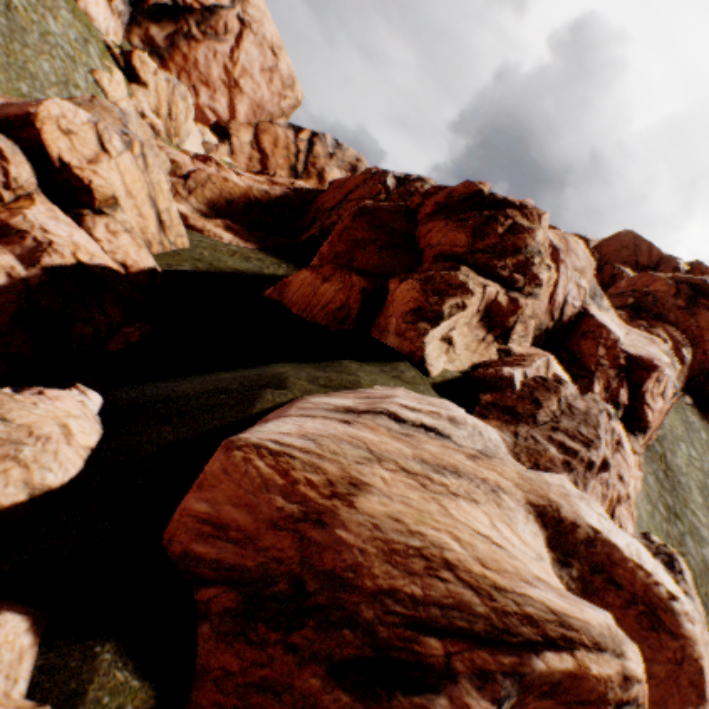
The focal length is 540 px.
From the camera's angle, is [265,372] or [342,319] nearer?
[265,372]

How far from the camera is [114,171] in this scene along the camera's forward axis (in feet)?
87.9

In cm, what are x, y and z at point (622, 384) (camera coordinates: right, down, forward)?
(1455, 159, 2823)

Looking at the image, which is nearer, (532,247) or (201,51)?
(532,247)

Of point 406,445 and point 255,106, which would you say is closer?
point 406,445

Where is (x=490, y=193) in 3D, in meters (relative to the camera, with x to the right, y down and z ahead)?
(5.40, -6.36, 20.64)

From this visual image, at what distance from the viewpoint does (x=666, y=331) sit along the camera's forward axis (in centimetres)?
4551

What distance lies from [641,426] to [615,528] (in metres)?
25.5

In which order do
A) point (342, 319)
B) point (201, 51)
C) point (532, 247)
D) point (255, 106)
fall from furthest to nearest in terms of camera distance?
1. point (255, 106)
2. point (201, 51)
3. point (342, 319)
4. point (532, 247)

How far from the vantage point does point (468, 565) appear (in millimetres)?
5600

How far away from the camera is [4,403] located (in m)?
8.96

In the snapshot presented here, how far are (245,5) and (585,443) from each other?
68.9 metres

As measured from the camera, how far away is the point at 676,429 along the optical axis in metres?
39.6

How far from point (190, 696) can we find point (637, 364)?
29541 millimetres

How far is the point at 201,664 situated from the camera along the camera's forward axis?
516 centimetres

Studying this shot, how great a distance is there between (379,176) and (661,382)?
27.0 m

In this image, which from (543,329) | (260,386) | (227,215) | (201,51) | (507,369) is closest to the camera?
(260,386)

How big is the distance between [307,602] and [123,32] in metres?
66.3

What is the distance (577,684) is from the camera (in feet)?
16.2

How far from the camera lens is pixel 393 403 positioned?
9.66 metres

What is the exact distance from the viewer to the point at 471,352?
18.0m

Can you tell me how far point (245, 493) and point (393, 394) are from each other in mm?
4410

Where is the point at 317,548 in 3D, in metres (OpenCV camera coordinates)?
(-0.37, 2.04, 5.75)
